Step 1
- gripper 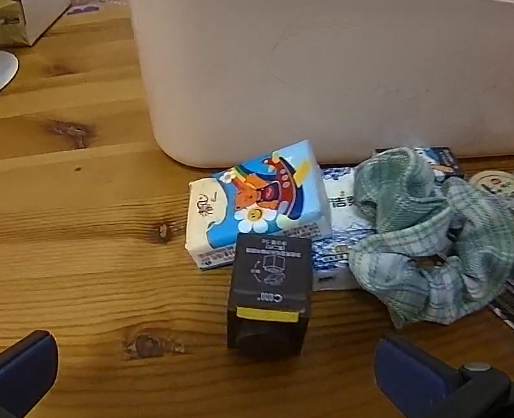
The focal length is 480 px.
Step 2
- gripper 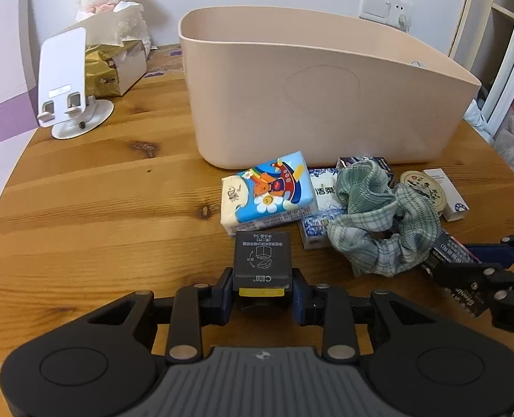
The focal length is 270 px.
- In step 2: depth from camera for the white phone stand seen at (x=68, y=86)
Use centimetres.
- 22.8 centimetres
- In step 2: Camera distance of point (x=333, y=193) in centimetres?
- 19.8 centimetres
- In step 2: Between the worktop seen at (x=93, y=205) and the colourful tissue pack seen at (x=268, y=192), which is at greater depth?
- the worktop
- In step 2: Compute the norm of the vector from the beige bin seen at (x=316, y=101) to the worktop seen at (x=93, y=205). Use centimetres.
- 20.2 centimetres
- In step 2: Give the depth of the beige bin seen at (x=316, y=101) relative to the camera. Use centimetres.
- 17.5 centimetres
